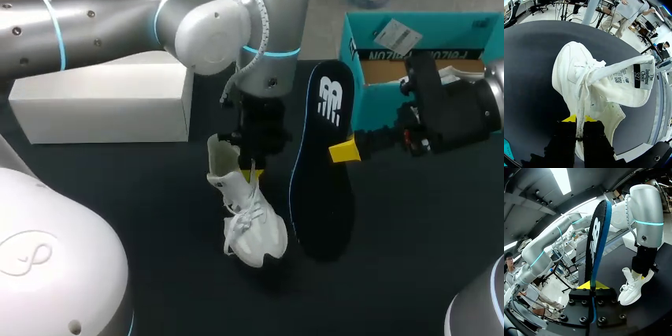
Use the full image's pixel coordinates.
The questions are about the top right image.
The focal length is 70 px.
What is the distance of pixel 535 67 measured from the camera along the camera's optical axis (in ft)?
0.680

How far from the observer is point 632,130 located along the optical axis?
0.865 ft

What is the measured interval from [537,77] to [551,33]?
0.226 metres

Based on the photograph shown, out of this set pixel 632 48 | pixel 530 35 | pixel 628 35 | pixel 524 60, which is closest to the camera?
pixel 524 60

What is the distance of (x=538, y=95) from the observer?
0.627 feet

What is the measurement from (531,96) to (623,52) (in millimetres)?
480

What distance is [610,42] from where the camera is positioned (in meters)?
0.348

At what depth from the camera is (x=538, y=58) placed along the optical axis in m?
0.216

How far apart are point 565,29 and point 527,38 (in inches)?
7.89

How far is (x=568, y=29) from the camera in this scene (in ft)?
0.952

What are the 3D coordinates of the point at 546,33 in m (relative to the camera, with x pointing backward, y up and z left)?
(-0.250, 0.247, 0.191)

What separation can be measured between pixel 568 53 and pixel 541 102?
16.6 cm

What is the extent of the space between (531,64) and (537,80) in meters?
0.074

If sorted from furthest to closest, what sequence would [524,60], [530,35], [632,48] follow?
[632,48] > [530,35] > [524,60]

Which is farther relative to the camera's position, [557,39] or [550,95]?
[557,39]

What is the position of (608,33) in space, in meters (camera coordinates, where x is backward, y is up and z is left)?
(-0.371, 0.314, -0.137)

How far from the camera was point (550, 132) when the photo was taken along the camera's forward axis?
0.569 feet

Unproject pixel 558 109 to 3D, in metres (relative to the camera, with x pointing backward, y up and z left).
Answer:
(-0.201, -0.078, 0.089)

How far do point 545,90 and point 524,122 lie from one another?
142 millimetres

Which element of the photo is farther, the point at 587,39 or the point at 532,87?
the point at 587,39

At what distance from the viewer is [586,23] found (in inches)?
25.07

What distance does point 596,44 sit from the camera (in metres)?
0.309

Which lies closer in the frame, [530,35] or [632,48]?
[530,35]
